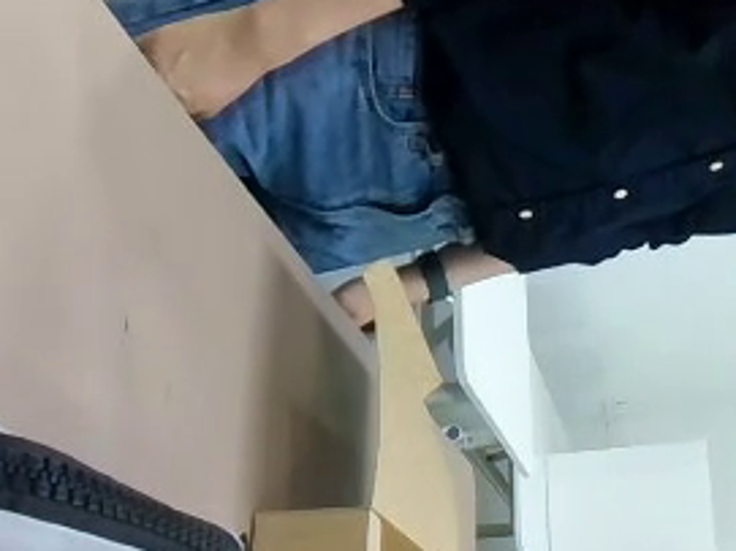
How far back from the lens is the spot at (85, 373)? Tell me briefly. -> Roughly 49.3 cm from the viewpoint.
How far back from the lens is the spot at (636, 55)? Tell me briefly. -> Roughly 77.2 cm from the viewpoint.
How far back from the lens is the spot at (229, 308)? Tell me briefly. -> Roughly 66.5 cm from the viewpoint.
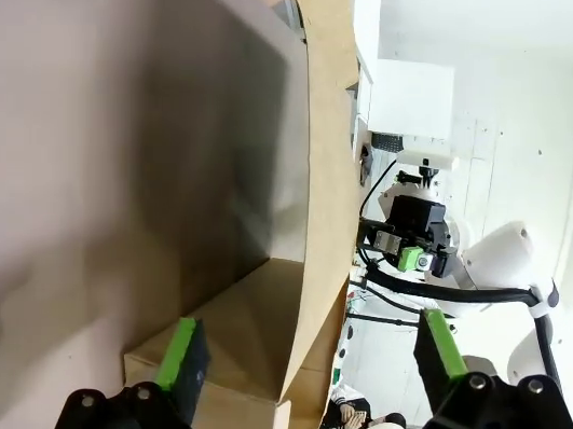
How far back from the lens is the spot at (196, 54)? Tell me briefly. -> Roughly 21.0 cm from the viewpoint.
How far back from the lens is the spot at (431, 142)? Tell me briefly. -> Roughly 293.9 cm from the viewpoint.
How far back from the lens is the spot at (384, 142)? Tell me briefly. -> Roughly 234.9 cm from the viewpoint.
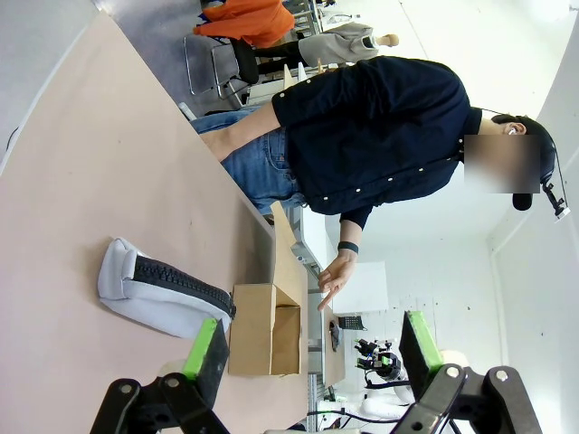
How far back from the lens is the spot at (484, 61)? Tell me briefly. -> Roughly 214.2 cm from the viewpoint.
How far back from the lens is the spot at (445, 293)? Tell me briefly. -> Roughly 326.6 cm from the viewpoint.
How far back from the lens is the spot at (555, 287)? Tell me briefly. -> Roughly 190.2 cm from the viewpoint.
